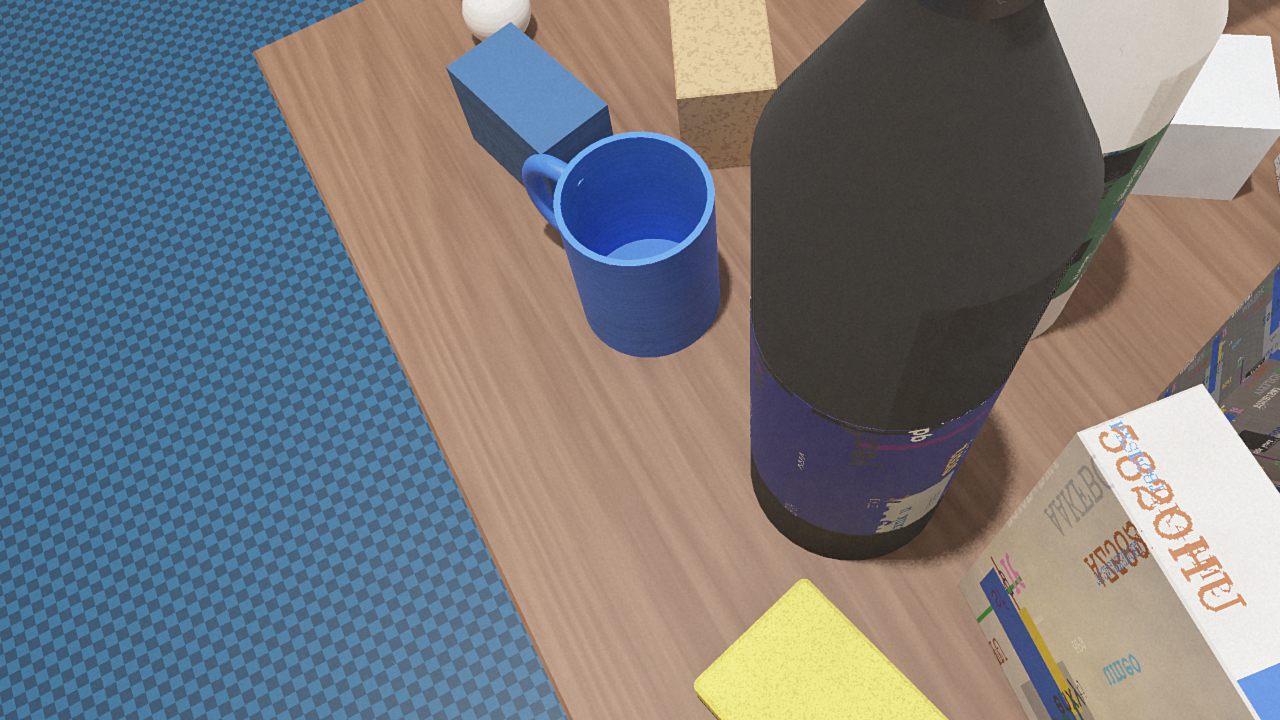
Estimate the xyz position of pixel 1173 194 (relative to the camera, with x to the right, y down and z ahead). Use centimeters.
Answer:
(27.1, -8.4, 50.8)

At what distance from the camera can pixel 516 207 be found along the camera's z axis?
0.547m

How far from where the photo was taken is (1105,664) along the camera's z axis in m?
0.315

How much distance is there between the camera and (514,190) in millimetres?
552

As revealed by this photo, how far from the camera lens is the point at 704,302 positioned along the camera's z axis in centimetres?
47.6

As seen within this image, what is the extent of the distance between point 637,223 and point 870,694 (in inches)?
9.85

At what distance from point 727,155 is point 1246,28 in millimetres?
297

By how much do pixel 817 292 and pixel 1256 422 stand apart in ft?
0.776

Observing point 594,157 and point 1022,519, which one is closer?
point 1022,519

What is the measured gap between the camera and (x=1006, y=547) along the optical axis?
0.362 m

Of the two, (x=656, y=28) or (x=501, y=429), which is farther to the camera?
(x=656, y=28)

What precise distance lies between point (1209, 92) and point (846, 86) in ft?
1.105

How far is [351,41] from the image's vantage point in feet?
2.013

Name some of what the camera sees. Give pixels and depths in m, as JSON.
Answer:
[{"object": "block", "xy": [525, 102], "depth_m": 0.503}]

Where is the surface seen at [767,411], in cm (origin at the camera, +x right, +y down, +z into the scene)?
(4.5, 1.8, 35.3)

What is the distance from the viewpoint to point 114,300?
1362mm

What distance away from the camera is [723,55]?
1.644ft

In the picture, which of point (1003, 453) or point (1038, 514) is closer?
point (1038, 514)
